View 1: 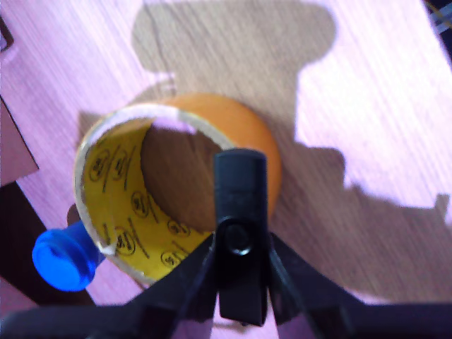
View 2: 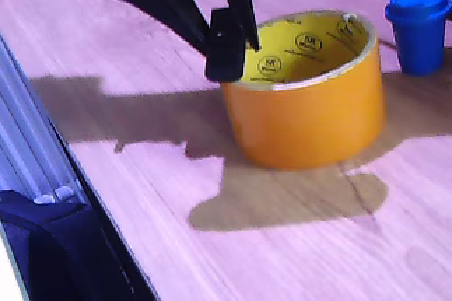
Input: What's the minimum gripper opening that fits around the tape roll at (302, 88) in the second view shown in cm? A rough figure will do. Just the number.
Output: 8
